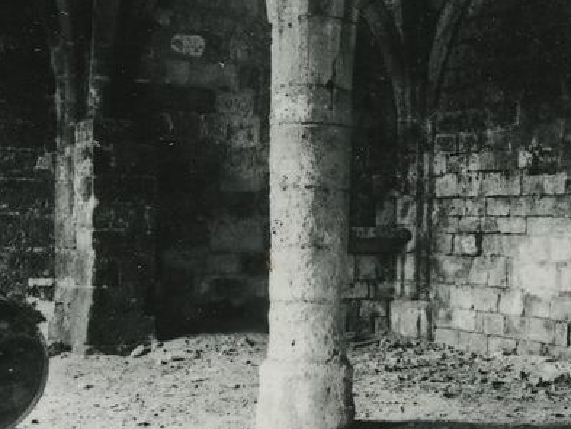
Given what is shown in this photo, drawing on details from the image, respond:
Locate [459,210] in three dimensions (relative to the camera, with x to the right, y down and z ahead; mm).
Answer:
(2009, -49, 10341)

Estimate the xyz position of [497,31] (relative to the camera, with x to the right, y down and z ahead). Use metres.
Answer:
(2.32, -2.02, 9.73)

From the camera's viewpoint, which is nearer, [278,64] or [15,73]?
[278,64]

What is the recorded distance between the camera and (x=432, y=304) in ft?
35.0

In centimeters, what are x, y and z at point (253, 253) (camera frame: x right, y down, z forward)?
(-32, 43, 1022)

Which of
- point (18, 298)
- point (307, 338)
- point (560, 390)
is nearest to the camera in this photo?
point (307, 338)

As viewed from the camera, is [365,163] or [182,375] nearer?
[182,375]

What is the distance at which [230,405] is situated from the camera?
7.09 m

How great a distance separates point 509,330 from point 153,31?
4.90 metres

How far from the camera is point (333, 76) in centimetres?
597

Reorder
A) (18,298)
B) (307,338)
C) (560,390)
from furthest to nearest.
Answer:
(18,298)
(560,390)
(307,338)

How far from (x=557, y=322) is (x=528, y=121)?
213 centimetres

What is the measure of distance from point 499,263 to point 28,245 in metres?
4.84

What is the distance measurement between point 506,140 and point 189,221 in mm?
3494

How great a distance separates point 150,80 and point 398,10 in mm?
2889

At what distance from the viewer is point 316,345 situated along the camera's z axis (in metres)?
5.94

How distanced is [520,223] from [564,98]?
4.68 feet

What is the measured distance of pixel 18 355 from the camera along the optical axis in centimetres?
541

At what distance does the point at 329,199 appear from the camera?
598 centimetres

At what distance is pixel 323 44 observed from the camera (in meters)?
5.94

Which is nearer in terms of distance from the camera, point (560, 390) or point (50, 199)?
point (560, 390)

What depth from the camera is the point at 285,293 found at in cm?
601

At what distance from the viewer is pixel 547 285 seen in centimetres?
910
